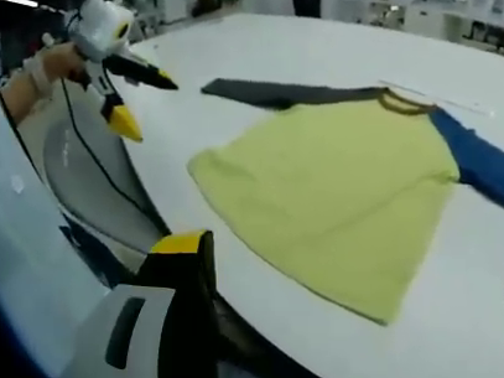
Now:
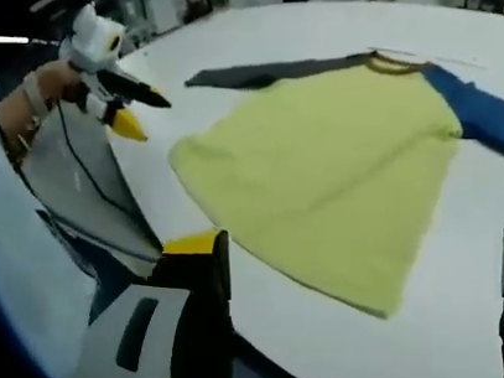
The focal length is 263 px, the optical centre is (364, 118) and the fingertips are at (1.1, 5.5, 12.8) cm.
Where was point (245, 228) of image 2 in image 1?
[265, 243]
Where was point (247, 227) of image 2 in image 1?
[266, 242]
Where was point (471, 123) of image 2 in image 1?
[468, 169]
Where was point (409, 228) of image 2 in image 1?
[407, 256]
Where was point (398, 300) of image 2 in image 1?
[396, 312]
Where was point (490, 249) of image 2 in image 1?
[476, 279]
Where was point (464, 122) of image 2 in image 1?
[463, 167]
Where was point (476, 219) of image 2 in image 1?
[465, 254]
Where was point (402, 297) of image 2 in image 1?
[400, 309]
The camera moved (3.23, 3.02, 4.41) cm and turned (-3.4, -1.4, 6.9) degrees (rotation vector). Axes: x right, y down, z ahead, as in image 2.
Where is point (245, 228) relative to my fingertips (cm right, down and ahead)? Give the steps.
Same point in image 1: (265, 243)
Lens distortion: too large to triangulate
Estimated depth ≈ 22.9 cm
Right of the camera ≈ -12.0 cm
Down from the camera ≈ 11.1 cm
Offset = (right, down, depth) - fingertips = (-12.0, 11.1, 22.9) - (1.1, 5.5, 12.8) = (-13.1, 5.6, 10.1) cm
Between the fingers? no
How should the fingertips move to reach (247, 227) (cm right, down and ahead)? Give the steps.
Same point in image 1: (266, 242)
Lens distortion: too large to triangulate
Estimated depth ≈ 23.1 cm
Right of the camera ≈ -11.9 cm
Down from the camera ≈ 11.0 cm
Offset = (right, down, depth) - fingertips = (-11.9, 11.0, 23.1) - (1.1, 5.5, 12.8) = (-13.0, 5.5, 10.3) cm
Between the fingers? no
